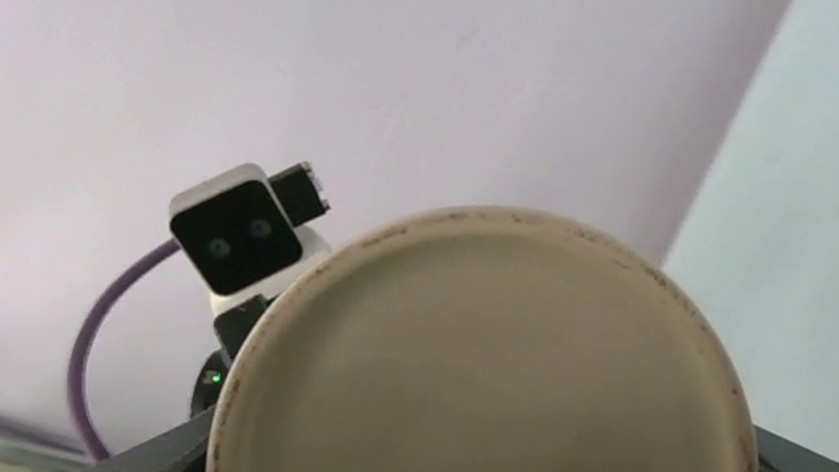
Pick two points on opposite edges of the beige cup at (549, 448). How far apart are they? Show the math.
Actual span ≈ 7.7 cm
Endpoints: (209, 448), (755, 448)
Span in pixels = 755 - 209 = 546 px
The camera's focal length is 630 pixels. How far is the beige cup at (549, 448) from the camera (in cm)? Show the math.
Depth = focal length * actual span / span in pixels = 630 * 7.7 / 546 = 8.9 cm
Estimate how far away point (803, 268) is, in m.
0.478
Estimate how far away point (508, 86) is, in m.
0.668
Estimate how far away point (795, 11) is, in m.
0.595
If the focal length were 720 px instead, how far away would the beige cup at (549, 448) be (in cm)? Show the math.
Depth = focal length * actual span / span in pixels = 720 * 7.7 / 546 = 10.2 cm
